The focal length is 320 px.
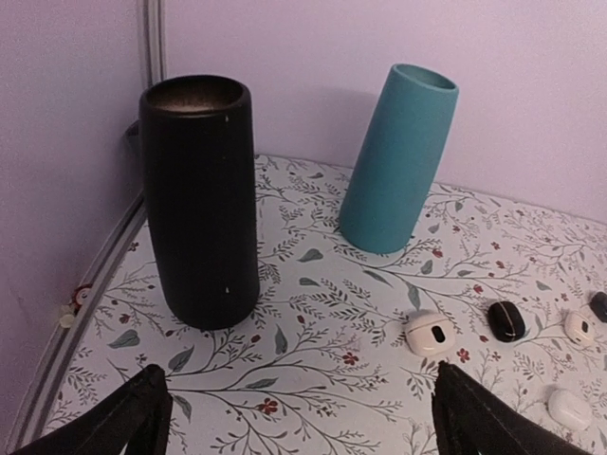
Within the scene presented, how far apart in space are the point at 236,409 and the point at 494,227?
46.1 centimetres

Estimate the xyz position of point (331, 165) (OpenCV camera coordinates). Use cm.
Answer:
(5.2, -9.6, 53.2)

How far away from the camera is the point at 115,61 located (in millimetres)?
346

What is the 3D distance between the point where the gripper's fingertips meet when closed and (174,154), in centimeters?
13.9

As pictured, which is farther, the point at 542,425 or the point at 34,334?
the point at 34,334

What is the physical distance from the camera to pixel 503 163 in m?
0.495

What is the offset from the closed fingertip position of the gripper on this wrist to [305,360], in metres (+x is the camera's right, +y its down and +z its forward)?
(0.005, 0.076, 0.189)

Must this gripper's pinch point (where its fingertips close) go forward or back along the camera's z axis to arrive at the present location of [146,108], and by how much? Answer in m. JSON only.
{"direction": "forward", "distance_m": 0.067}

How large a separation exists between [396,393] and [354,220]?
0.199 meters

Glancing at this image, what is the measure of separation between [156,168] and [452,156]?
480mm

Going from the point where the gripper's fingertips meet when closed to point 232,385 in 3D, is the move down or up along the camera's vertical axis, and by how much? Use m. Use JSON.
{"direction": "down", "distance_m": 0.091}

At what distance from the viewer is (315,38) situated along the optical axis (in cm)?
40.1

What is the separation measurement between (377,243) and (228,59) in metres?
0.335

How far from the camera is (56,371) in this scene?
0.775 ft

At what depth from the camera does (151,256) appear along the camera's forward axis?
0.348 meters

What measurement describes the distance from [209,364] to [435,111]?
309mm

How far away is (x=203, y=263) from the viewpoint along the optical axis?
0.227 meters

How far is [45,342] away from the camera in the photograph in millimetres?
275

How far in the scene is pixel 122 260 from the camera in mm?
343

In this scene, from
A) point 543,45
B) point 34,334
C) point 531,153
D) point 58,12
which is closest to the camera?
point 58,12

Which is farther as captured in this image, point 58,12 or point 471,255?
point 471,255

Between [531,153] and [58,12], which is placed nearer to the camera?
[58,12]

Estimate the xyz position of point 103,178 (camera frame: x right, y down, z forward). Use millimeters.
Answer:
(-268, -60, 383)

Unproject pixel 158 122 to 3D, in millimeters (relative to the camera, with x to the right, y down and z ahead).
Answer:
(-78, -55, 160)

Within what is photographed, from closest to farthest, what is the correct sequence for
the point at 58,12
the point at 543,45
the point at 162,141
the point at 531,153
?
the point at 162,141, the point at 58,12, the point at 543,45, the point at 531,153

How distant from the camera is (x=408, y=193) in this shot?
1.074 ft

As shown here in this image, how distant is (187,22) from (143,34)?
2.64 inches
